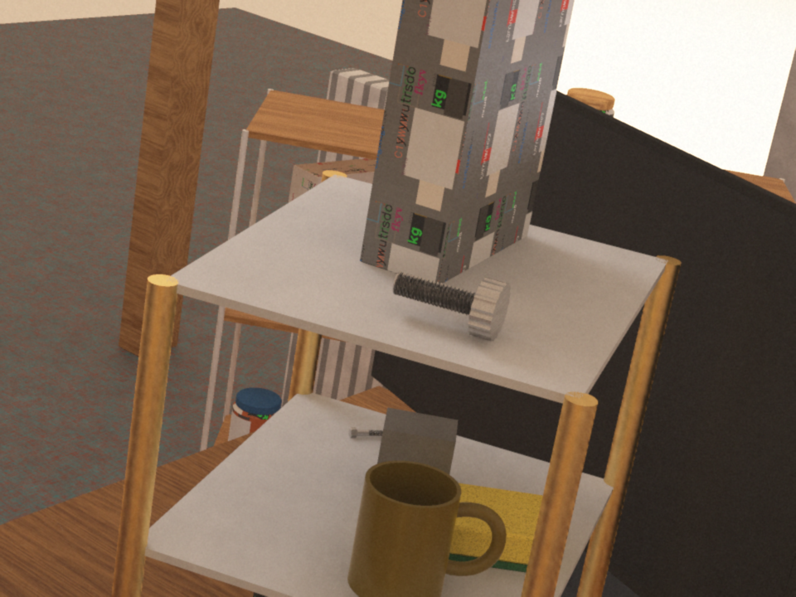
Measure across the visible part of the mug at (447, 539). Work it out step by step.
True span ≈ 10.2 cm
Endpoints: (356, 524), (503, 549)
Span in pixels = √((503 − 356)² + (549 − 524)²) = 149 px
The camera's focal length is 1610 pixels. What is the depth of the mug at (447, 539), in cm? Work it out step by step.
Depth = focal length × true span ÷ span in pixels = 1610 × 10.2 ÷ 149 = 110.2 cm
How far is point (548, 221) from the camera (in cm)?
146.5
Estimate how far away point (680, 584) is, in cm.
134.7
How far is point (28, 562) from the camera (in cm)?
142.3
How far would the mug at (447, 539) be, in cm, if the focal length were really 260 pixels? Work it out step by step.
Depth = focal length × true span ÷ span in pixels = 260 × 10.2 ÷ 149 = 17.8 cm
